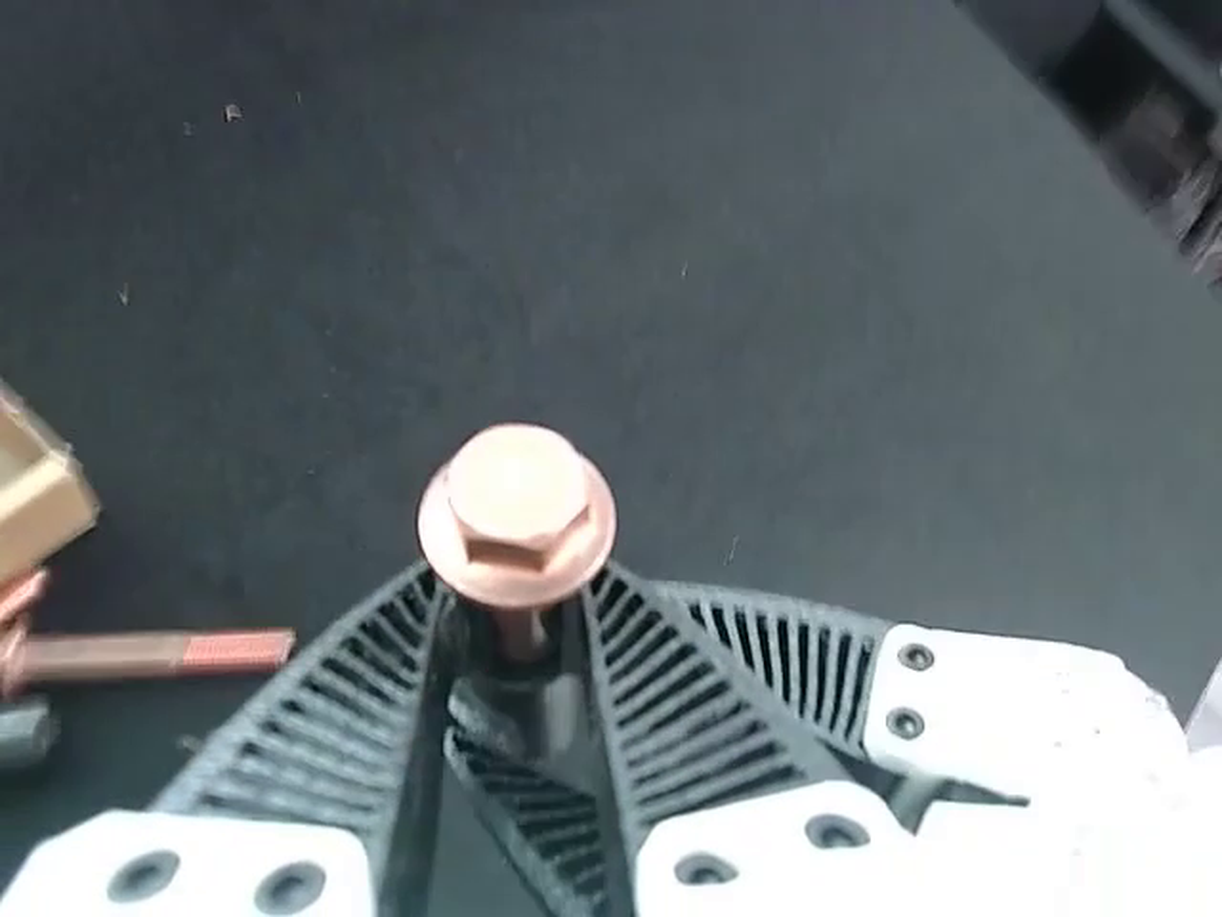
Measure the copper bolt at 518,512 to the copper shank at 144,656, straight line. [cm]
~20.4 centimeters
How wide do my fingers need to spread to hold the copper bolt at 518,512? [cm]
The copper bolt at 518,512: about 2.3 centimeters.
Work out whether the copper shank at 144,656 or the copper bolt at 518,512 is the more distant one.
The copper shank, it's more distant.
